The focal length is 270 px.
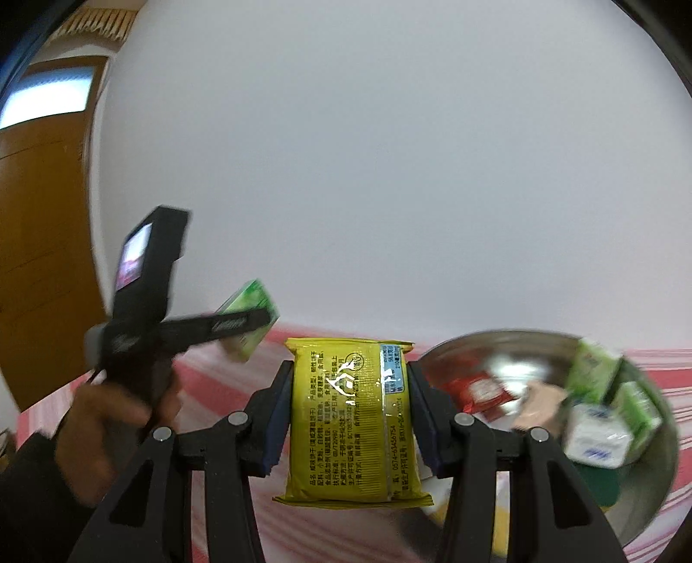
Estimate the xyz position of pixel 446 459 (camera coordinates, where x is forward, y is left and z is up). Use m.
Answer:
(0.064, -0.030, -0.050)

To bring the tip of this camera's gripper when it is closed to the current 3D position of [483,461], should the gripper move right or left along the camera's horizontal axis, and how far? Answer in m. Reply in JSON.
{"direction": "right", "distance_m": 0.037}

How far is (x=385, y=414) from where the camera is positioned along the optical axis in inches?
3.84

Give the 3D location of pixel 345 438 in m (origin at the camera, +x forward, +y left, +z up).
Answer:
(0.092, 0.000, -0.056)

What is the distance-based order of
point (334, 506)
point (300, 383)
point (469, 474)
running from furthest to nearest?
point (300, 383)
point (334, 506)
point (469, 474)

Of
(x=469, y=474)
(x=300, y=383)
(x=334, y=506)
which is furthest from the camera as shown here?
(x=300, y=383)

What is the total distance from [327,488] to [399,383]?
0.053m

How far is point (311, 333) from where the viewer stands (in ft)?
1.672

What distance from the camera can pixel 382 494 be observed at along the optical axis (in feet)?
0.259

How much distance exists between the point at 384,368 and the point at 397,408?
19mm

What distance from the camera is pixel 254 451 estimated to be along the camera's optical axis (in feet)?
0.215

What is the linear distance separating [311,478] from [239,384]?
1.050ft

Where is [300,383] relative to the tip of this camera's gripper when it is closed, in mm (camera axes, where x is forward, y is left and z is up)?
(-23, 21, -1)

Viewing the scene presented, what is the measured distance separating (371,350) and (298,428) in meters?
0.047

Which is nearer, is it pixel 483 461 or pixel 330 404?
pixel 483 461

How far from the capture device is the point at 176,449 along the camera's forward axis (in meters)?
0.060

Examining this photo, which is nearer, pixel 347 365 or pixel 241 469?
pixel 241 469

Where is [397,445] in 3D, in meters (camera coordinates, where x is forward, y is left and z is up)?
(0.090, -0.020, -0.060)

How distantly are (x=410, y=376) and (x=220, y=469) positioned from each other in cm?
8.1

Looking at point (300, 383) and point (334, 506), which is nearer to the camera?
point (334, 506)

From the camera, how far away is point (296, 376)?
0.356 feet

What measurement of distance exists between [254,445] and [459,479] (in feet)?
0.198

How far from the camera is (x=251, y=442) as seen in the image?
0.068m

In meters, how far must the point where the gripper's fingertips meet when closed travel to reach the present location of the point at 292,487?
0.065

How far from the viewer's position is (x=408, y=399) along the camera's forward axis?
0.101 m

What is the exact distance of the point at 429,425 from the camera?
7.8 centimetres
